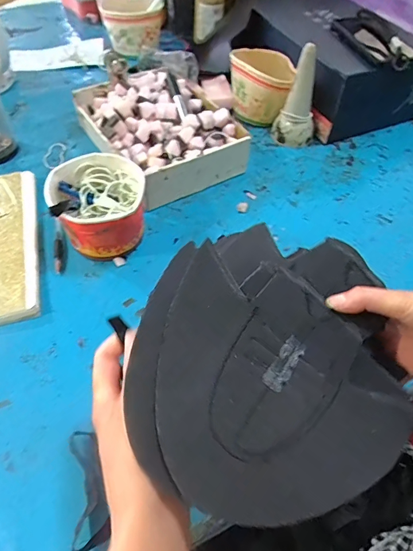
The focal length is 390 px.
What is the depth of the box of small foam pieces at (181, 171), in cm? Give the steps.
Opposite edges: (72, 101), (250, 153)
Actual size: about 29.3 cm
Apparent size = sqrt((250 - 72)^2 + (153 - 101)^2) = 185 px
Depth = focal length * actual size / apparent size = 390 * 29.3 / 185 = 61.8 cm
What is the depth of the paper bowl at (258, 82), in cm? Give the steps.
Opposite edges: (262, 49), (262, 127)
Actual size: about 13.5 cm
Apparent size = 127 - 49 = 78 px
Depth = focal length * actual size / apparent size = 390 * 13.5 / 78 = 67.5 cm
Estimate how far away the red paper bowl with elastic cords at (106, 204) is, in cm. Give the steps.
Opposite edges: (96, 152), (96, 260)
Actual size: about 13.6 cm
Apparent size = 260 - 152 = 108 px
Depth = focal length * actual size / apparent size = 390 * 13.6 / 108 = 49.1 cm
